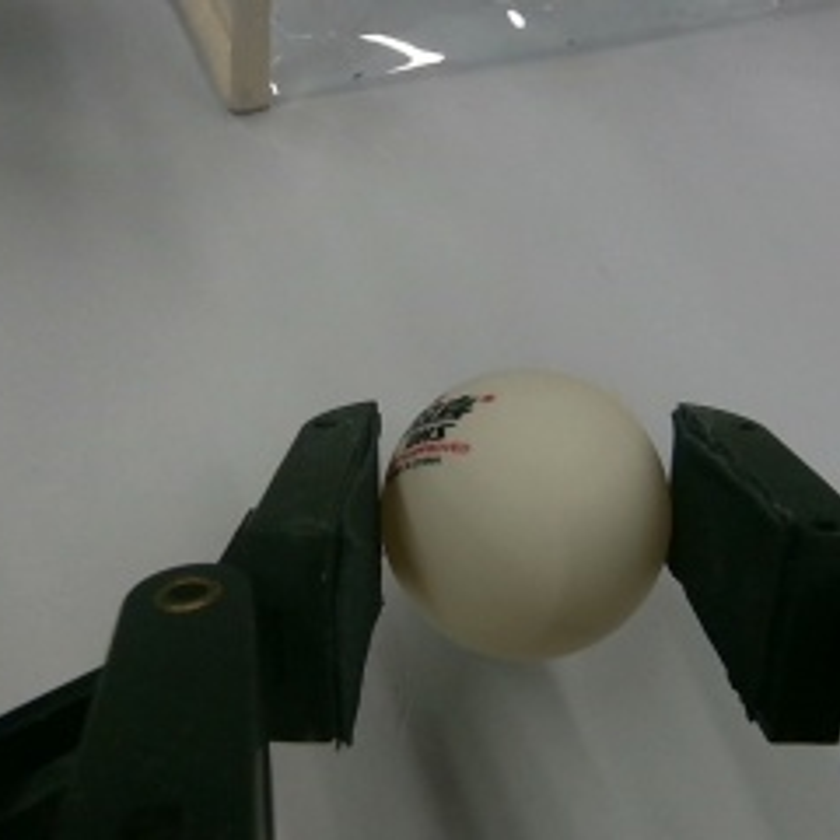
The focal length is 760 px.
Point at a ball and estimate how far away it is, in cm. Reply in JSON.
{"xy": [526, 512], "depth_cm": 7.5}
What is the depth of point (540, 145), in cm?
19.5
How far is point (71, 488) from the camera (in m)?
0.136
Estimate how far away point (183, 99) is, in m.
0.188
